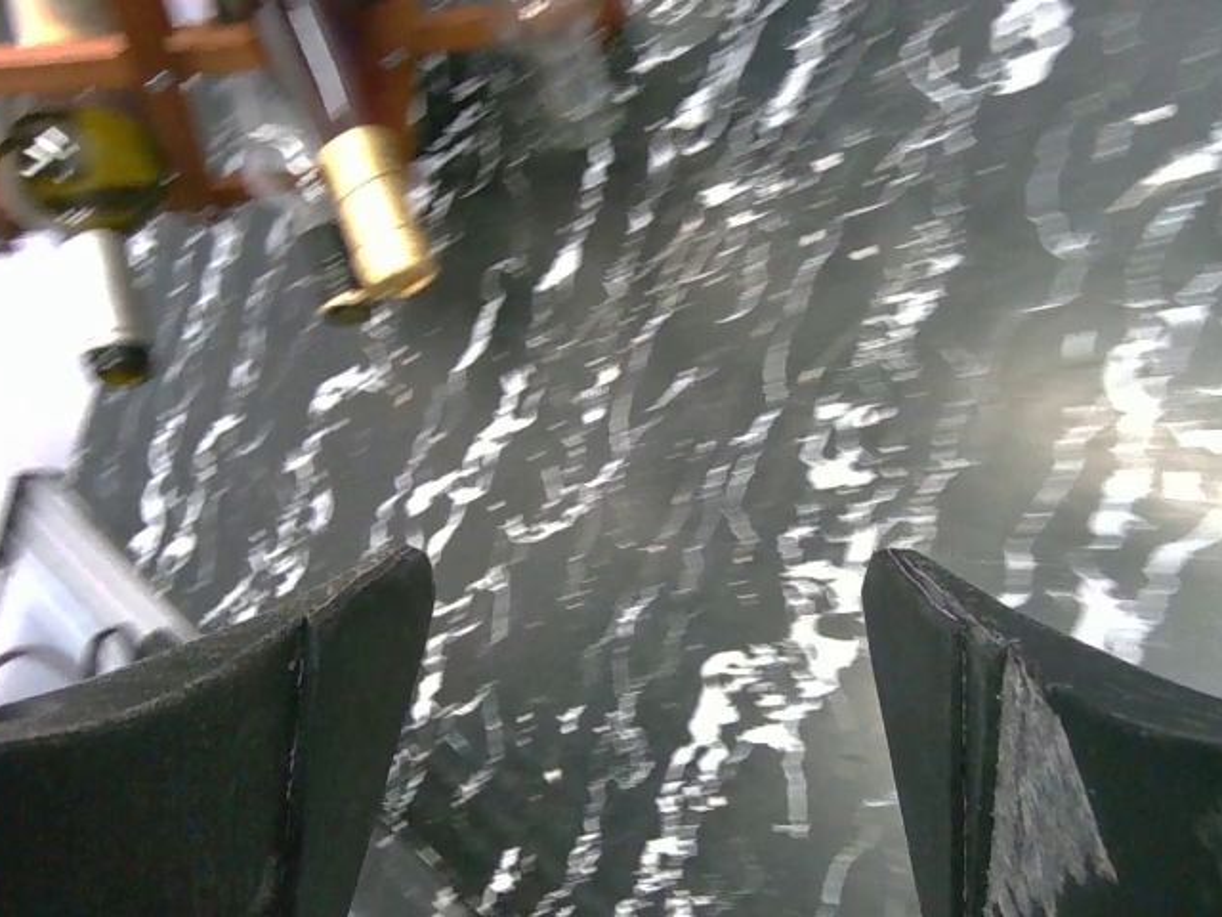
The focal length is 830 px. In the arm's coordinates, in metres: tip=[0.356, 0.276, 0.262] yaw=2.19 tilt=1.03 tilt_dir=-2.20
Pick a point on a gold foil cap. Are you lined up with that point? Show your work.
Gold foil cap: pixel (361, 163)
Spot straight below the gripper: (927, 543)
Gap right in the image ≈ -0.190 m
Gap up in the image ≈ 0.157 m
Image right, in the arm's axes = (cos(yaw), sin(yaw)) = (cos(2.19), sin(2.19)) = (-0.580, 0.814)
Image up, in the arm's axes = (-sin(yaw), cos(yaw)) = (-0.814, -0.580)
Move = gap right × image right + gap up × image up = -0.190 × (-0.580, 0.814) + 0.157 × (-0.814, -0.580) = (-0.018, -0.246) m
Goal = tip + move = (0.356, 0.276) + (-0.018, -0.246) = (0.338, 0.030) m
Length of the move = √((-0.018)² + (-0.246)²) = 0.247 m
Lined up (within 0.02 m)? 0.247 ≥ 0.02, so no
